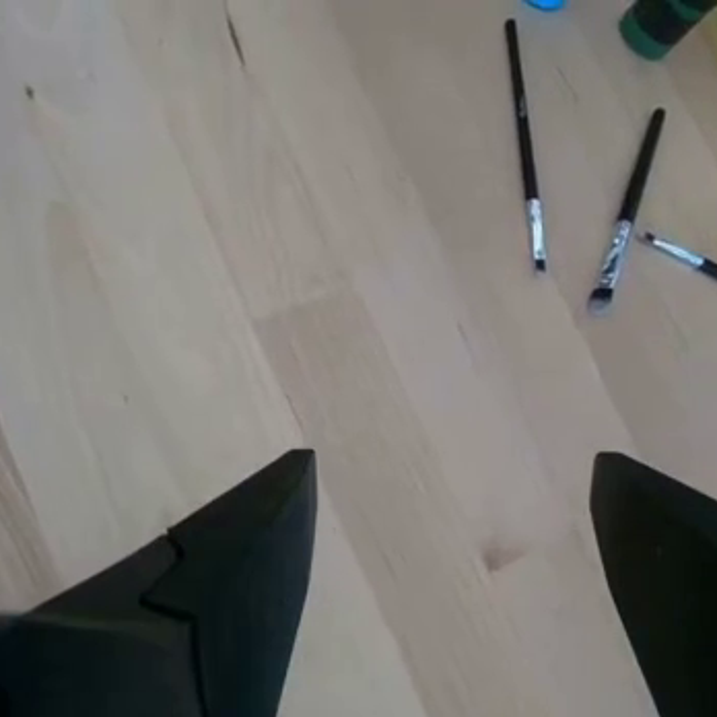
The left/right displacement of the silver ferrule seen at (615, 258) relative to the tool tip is 0.10 m right.
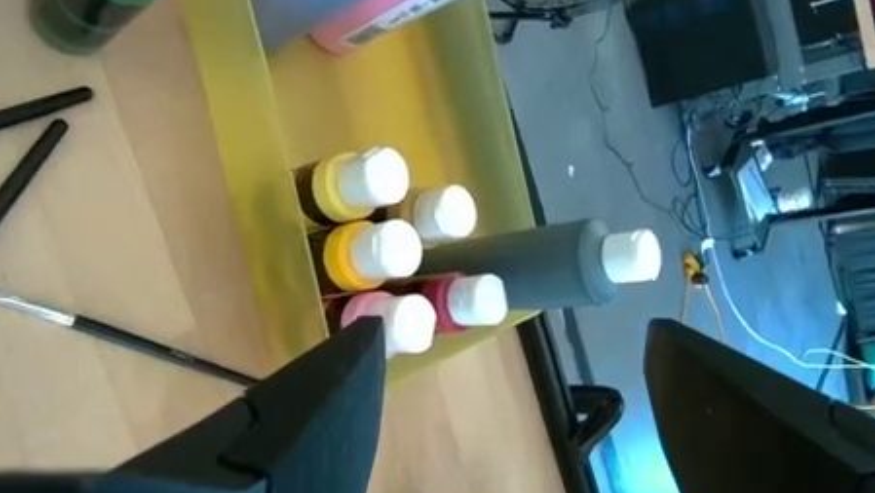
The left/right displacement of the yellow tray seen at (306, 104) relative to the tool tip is 0.11 m left.
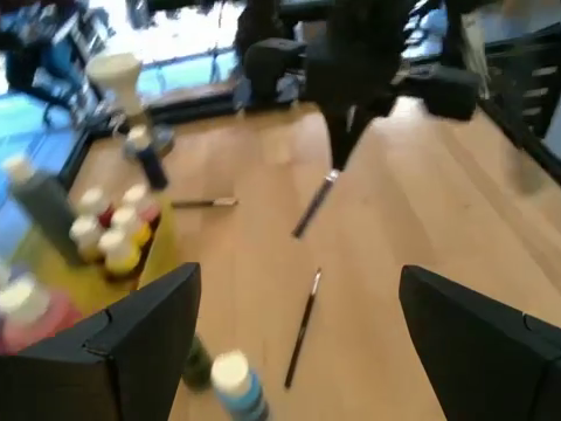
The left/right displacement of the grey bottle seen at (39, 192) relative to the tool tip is 0.26 m left.
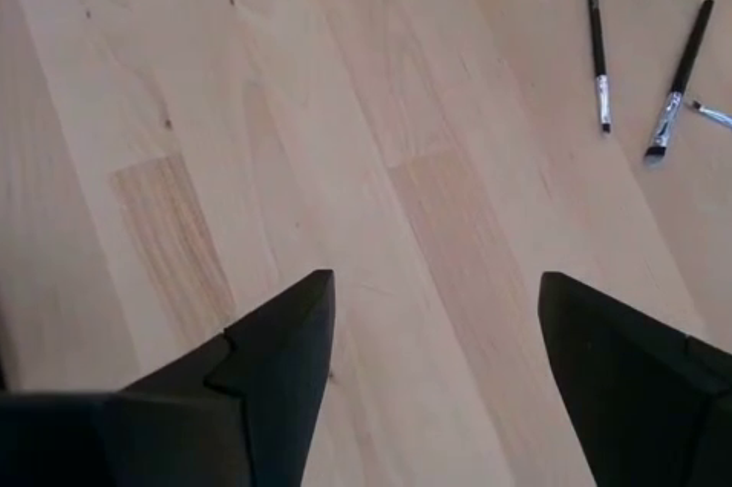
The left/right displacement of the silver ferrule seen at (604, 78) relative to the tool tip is 0.12 m right.
